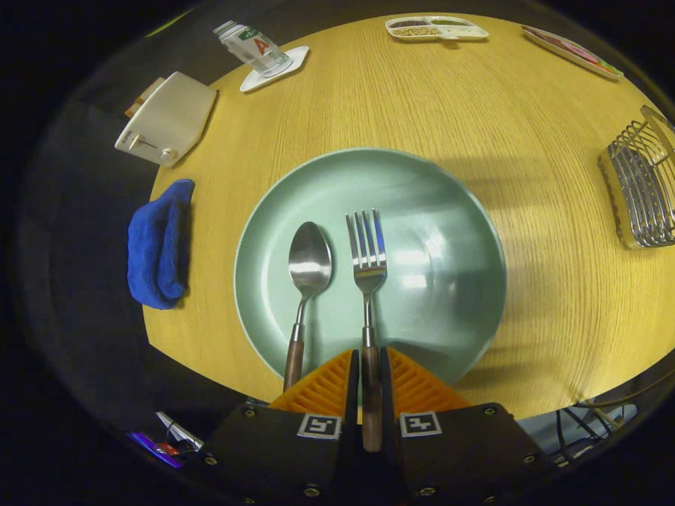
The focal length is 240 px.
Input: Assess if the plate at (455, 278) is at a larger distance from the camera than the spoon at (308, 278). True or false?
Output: False.
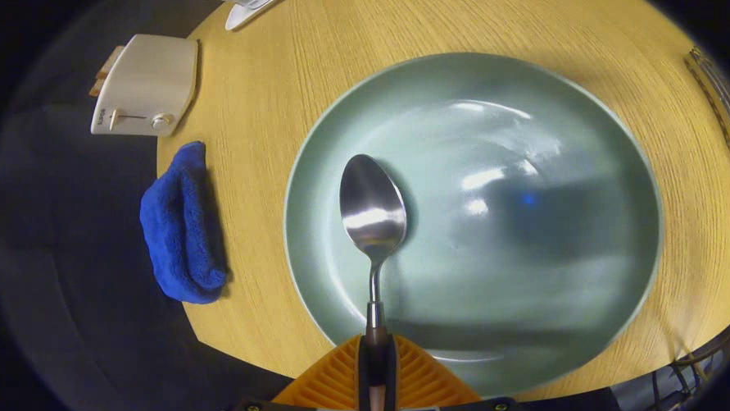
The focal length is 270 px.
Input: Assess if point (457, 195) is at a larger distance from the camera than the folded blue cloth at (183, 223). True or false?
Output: False.
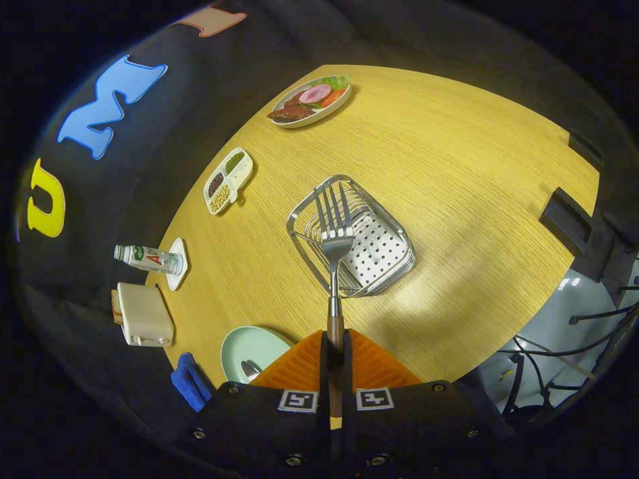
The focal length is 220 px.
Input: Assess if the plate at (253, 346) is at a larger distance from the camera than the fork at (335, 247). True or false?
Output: True.
